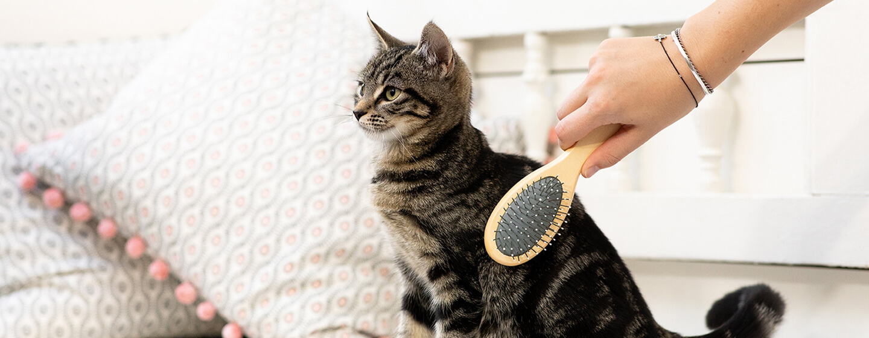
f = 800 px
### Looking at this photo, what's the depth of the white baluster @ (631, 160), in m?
0.936 m

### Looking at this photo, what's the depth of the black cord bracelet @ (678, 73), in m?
0.553 m

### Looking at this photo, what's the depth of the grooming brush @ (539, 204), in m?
0.573 m

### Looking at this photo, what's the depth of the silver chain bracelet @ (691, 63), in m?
0.552 m

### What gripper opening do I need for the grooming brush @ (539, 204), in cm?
4.4 cm

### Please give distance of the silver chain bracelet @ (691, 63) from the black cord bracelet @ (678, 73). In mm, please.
11 mm

